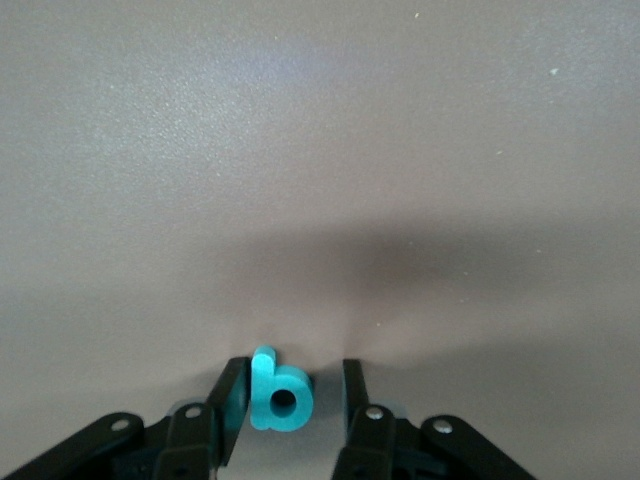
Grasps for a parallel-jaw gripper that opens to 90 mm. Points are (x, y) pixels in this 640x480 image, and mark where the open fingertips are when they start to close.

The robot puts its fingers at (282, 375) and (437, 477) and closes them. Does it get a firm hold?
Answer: No

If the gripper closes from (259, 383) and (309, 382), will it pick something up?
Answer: No

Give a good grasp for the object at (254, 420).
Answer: [[226, 381], [341, 384]]

